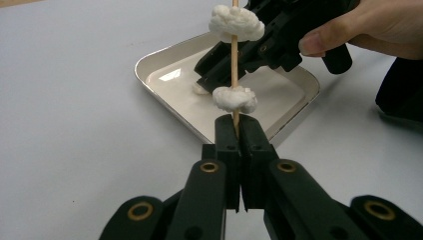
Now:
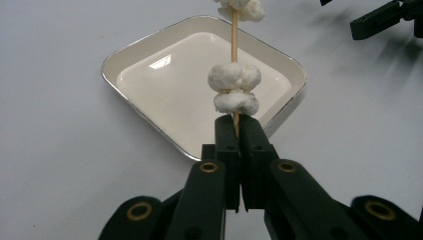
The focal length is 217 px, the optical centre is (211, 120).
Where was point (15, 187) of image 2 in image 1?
[59, 165]
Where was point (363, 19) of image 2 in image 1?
moved
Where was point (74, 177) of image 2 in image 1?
[110, 160]
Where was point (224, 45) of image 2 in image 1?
hidden
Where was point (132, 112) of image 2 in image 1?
[161, 108]
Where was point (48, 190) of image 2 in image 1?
[87, 170]
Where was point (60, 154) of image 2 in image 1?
[97, 140]
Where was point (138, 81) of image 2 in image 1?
[166, 82]
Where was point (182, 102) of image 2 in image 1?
[206, 102]
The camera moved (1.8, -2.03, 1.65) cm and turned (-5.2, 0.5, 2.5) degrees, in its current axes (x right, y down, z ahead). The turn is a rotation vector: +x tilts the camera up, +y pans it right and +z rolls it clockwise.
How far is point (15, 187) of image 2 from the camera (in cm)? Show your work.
Same point in image 1: (59, 165)
Lens distortion: small
Corrected for the turn = (59, 165) rotated by (5.2, -0.5, -2.5) degrees = (60, 152)
Parallax in x = 60 - 15 = 45 px
Pixels from centre = 60 - 211 = -151 px
Depth = (focal length × move right - pixels from centre × move ahead) / parallax = (217 × 1.8 - (-151) × 1.65) / 45 = (390.6 - (-249.15)) / 45 = 639.75 / 45 = 14.2 cm
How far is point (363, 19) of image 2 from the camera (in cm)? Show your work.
Same point in image 1: it moved, so can't triangulate
Estimated depth ≈ 21.6 cm
